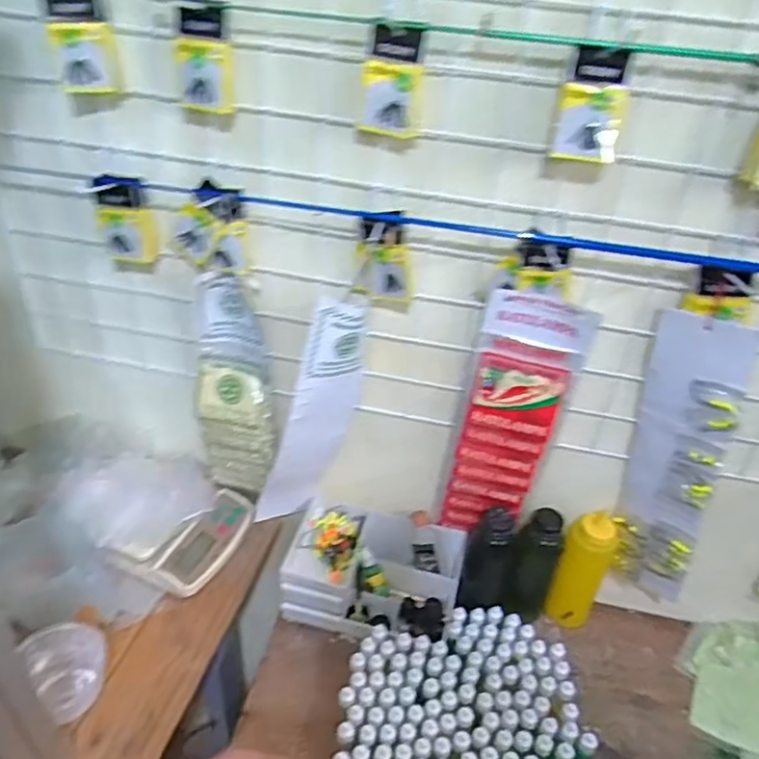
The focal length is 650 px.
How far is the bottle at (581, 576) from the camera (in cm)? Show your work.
Edges: (602, 510), (565, 629)
Real size ≈ 17.0 cm
Apparent size = √((602 − 565)² + (629 − 510)²) = 125 px
Depth = focal length × real size ÷ apparent size = 650 × 17.0 ÷ 125 = 88.4 cm
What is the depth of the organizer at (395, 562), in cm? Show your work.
Edges: (281, 568), (461, 568)
Real size ≈ 24.9 cm
Apparent size = 461 − 281 = 180 px
Depth = focal length × real size ÷ apparent size = 650 × 24.9 ÷ 180 = 89.9 cm
